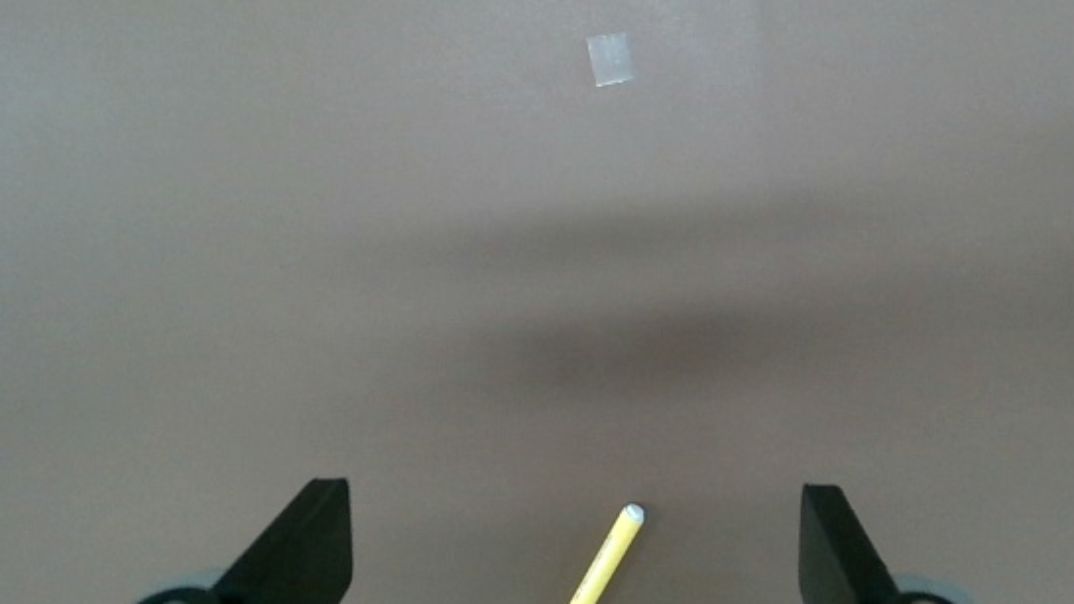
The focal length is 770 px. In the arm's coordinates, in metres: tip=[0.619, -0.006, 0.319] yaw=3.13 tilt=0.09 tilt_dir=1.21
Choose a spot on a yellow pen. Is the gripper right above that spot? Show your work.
Yellow pen: at (630, 518)
Spot straight below the gripper: (624, 221)
Error right in the image ≈ 0.000 m
Error up in the image ≈ -0.200 m
Image right, in the arm's axes = (cos(yaw), sin(yaw)) = (cos(3.13), sin(3.13)) = (-1.000, 0.012)
Image up, in the arm's axes = (-sin(yaw), cos(yaw)) = (-0.012, -1.000)
Move = error right × image right + error up × image up = 0.000 × (-1.000, 0.012) + (-0.200) × (-0.012, -1.000) = (0.002, 0.200) m
New position = tip + move = (0.619, -0.006) + (0.002, 0.200) = (0.621, 0.194) m
Distance to move = √(0.002² + 0.200²) = 0.200 m
Lined up (within 0.02 m)? 0.200 ≥ 0.02, so no
